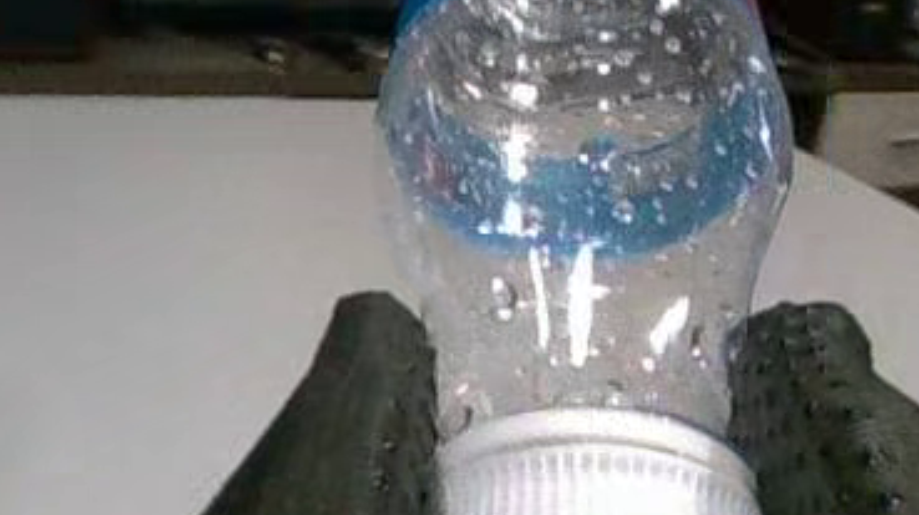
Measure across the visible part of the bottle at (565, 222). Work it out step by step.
Actual size ~ 4.4 cm
Edge pixels: (397, 235), (777, 206)
Size in the image = sqrt((777 - 397)**2 + (235 - 206)**2) = 381 px
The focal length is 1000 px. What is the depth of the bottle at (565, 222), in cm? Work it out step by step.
Depth = focal length * actual size / size in the image = 1000 * 4.4 / 381 = 11.5 cm
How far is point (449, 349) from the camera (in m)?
0.098
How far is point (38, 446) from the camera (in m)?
0.356
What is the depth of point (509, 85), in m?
0.111
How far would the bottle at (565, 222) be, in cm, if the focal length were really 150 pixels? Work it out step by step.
Depth = focal length * actual size / size in the image = 150 * 4.4 / 381 = 1.7 cm
